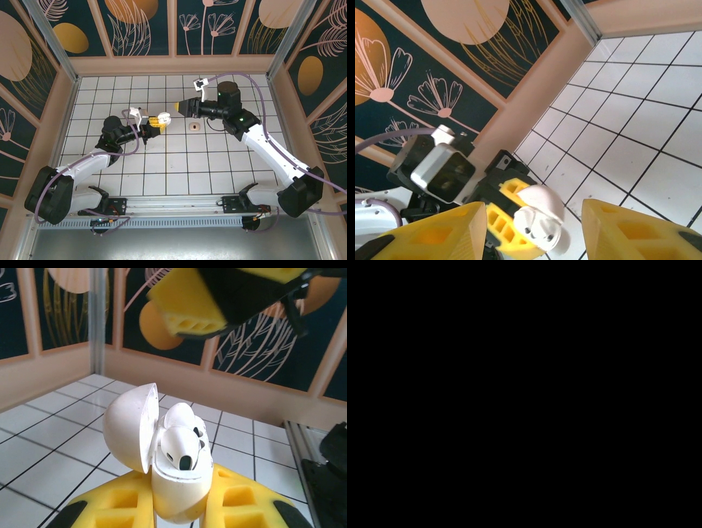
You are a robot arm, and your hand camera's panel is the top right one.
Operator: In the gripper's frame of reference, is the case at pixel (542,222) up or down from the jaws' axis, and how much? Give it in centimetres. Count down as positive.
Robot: +5.5
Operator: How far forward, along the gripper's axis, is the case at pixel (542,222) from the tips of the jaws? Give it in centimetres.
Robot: 4.1
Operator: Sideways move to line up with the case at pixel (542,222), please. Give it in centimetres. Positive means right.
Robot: +0.8
